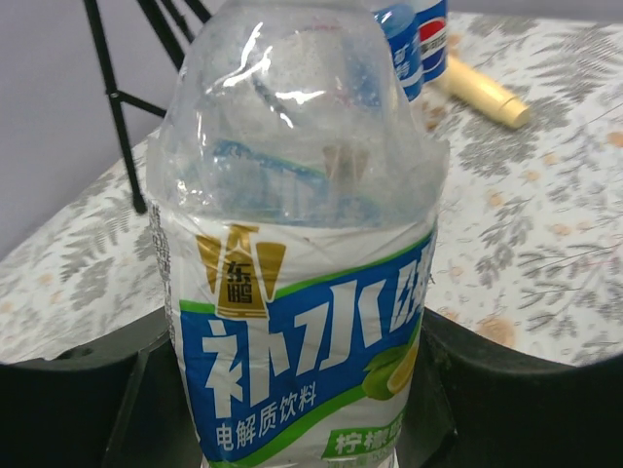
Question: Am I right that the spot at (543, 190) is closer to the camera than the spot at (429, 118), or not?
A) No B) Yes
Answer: B

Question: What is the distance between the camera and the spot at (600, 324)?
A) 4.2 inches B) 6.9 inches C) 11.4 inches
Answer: C

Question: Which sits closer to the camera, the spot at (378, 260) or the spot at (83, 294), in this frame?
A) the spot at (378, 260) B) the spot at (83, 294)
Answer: A

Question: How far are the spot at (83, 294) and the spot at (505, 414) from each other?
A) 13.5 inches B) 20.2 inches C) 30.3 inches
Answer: B

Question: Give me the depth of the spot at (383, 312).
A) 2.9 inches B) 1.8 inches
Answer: A

